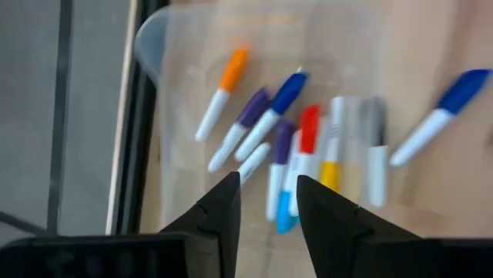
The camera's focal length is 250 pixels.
Prompt: Tell me whether the markers seen at (296, 150) is left or right of the end effector. Tell me briefly.
Response: Right for the markers seen at (296, 150).

